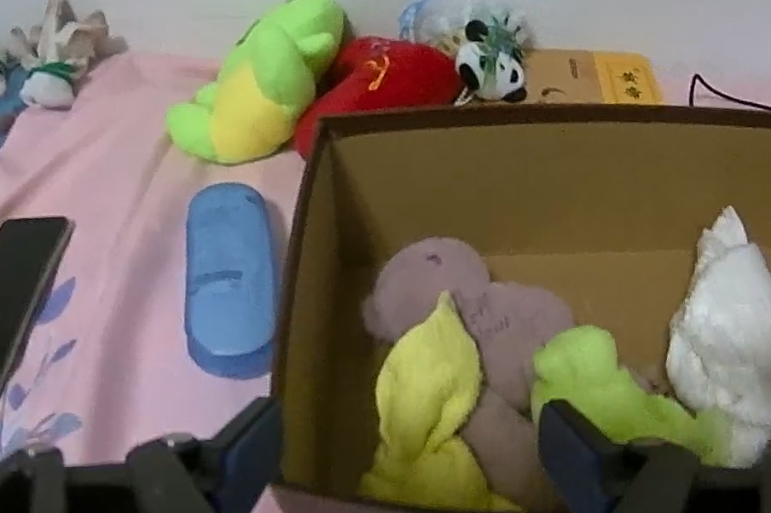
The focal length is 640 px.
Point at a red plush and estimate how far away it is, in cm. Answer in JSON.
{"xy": [381, 83], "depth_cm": 46.8}
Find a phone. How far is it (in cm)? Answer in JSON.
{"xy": [2, 313], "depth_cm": 38.4}
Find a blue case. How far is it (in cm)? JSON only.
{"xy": [232, 279], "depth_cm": 36.7}
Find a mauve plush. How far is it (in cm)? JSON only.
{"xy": [466, 301], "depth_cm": 31.9}
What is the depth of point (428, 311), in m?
0.32
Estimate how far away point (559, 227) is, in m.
0.39
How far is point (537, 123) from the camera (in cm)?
33.6
